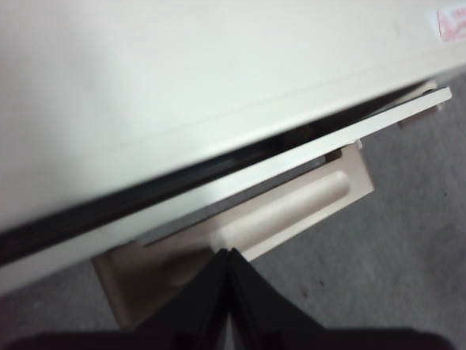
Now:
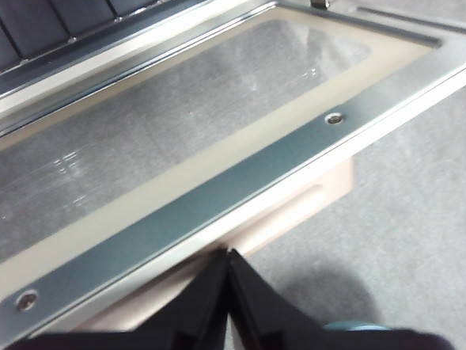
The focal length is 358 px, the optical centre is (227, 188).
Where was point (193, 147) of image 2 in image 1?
hidden
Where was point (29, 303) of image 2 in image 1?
out of view
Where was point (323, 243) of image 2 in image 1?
out of view
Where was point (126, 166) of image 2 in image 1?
hidden
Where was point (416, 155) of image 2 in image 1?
[377, 274]
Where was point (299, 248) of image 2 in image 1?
out of view
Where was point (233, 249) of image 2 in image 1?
on the gripper
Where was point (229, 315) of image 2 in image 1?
on the gripper
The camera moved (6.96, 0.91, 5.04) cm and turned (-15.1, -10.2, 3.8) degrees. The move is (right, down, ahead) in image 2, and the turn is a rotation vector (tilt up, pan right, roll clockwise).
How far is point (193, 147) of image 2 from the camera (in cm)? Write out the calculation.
Match in image 1: hidden, so can't triangulate
Estimated depth: about 17.2 cm
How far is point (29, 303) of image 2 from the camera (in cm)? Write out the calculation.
Match in image 1: out of view, so can't triangulate
Estimated depth: about 11.8 cm
